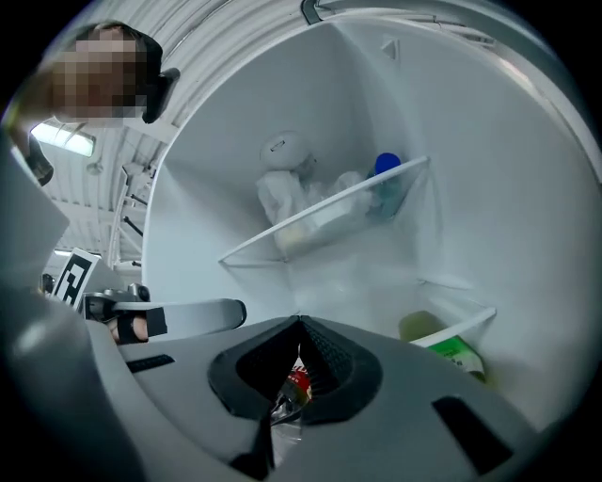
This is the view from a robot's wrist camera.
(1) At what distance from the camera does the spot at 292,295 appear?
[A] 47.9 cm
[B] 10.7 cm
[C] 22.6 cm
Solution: [A]
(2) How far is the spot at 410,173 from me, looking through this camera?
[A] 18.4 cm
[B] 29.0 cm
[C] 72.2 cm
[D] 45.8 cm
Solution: [A]
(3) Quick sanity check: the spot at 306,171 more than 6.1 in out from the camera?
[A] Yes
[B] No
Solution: [A]
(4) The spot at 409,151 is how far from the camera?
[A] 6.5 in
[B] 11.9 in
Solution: [A]
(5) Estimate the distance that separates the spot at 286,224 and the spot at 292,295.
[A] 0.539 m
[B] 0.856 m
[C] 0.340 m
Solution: [C]
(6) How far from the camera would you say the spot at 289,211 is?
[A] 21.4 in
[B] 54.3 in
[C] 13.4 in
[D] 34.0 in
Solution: [C]
